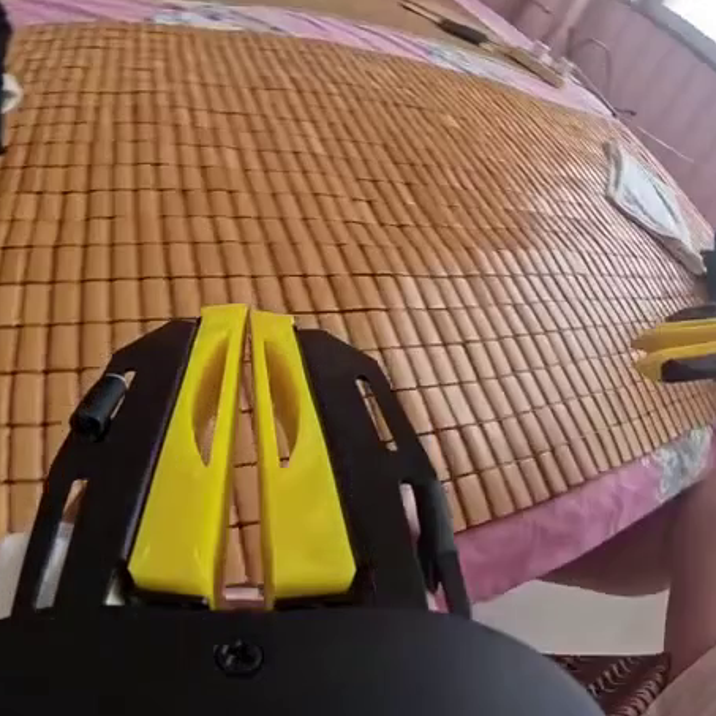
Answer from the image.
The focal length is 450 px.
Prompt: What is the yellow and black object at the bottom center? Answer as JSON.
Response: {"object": "gripper"}

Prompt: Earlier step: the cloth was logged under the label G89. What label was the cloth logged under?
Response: Label G89

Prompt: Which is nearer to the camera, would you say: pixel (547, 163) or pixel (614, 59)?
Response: pixel (547, 163)

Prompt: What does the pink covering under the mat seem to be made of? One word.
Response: Fabric

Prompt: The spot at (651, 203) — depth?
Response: 88.3 cm

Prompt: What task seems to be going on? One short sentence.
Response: Someone seems to be using grippers to handle a white cloth on a mat.

